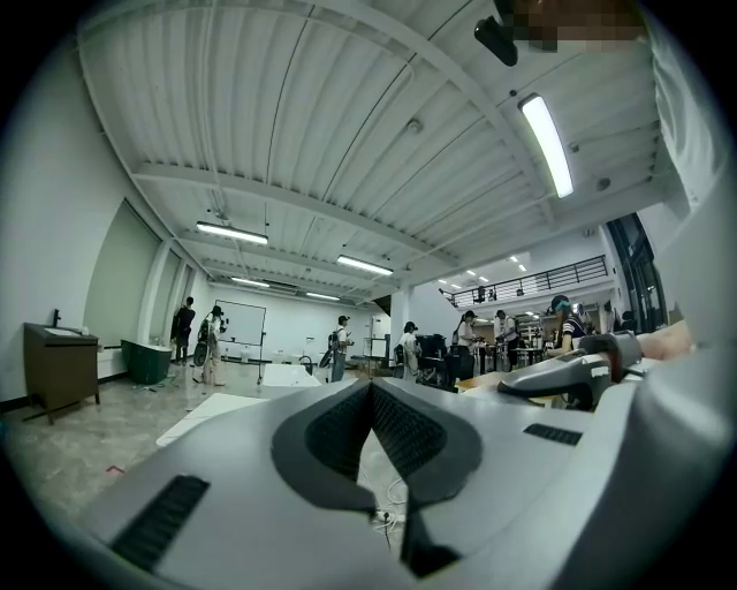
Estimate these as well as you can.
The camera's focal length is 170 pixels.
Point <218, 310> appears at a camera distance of 289 centimetres.
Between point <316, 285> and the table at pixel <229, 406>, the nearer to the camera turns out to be the table at pixel <229, 406>.
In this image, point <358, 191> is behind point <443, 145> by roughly 70 centimetres.
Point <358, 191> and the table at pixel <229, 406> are 245 centimetres apart.
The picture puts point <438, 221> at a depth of 248 centimetres.
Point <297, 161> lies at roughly 157 centimetres from the camera.
